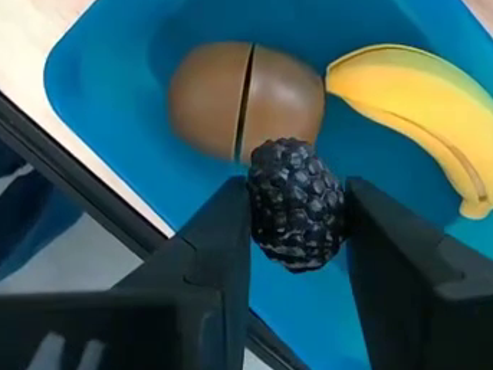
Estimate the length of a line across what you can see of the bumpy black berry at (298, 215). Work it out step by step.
Physical size ≈ 2.8 cm
Edges: (292, 139), (304, 271)
Size in the image = √((304 - 292)² + (271 - 139)²) = 133 px
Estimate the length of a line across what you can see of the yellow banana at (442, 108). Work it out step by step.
Physical size ≈ 3.3 cm
Edges: (413, 141), (471, 77)
Size in the image = √((471 - 413)² + (141 - 77)²) = 86 px
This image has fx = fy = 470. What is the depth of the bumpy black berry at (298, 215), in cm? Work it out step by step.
Distance from the camera = focal length × physical size / size in the image = 470 × 2.8 / 133 = 9.9 cm
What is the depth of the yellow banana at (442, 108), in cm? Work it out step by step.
Distance from the camera = focal length × physical size / size in the image = 470 × 3.3 / 86 = 18.0 cm
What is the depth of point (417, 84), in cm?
18.0
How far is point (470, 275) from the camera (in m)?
0.062
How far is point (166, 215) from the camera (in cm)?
17.4
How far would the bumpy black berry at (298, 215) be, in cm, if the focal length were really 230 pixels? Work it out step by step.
Distance from the camera = focal length × physical size / size in the image = 230 × 2.8 / 133 = 4.8 cm
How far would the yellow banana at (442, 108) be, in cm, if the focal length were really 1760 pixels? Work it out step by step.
Distance from the camera = focal length × physical size / size in the image = 1760 × 3.3 / 86 = 67.5 cm
